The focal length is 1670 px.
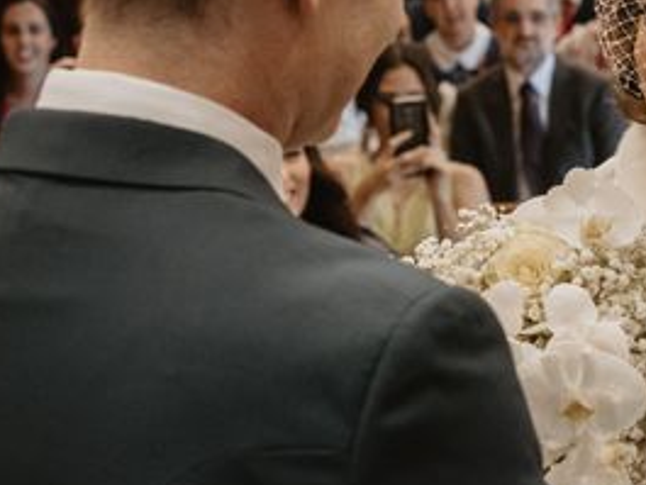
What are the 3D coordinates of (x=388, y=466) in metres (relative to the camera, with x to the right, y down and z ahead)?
(0.04, 0.14, 1.01)

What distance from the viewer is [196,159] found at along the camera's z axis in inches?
43.5

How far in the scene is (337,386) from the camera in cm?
100

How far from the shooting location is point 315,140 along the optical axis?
1239 millimetres

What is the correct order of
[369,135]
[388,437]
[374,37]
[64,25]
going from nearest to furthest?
[388,437], [374,37], [369,135], [64,25]

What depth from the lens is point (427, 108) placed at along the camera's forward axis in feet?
15.6

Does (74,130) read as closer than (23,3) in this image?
Yes

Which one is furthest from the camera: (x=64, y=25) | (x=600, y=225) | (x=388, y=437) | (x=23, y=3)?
(x=64, y=25)

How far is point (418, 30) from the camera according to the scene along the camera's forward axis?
750 centimetres

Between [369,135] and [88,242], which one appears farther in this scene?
[369,135]

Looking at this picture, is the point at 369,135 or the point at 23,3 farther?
the point at 23,3

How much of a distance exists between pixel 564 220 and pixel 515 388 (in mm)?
762

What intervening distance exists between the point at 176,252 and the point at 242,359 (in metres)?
0.09

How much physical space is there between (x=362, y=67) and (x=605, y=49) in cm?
98

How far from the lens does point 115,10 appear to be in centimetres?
113

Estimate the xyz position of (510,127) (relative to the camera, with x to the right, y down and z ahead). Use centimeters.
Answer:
(60, -37, 534)

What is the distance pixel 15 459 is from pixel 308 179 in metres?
2.56

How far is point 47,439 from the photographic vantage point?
106cm

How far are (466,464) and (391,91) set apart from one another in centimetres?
393

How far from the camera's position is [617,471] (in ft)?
5.46

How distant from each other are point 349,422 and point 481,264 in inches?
32.4

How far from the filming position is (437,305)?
40.5 inches

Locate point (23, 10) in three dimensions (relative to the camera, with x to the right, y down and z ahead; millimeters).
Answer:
(-1085, -842, 6212)
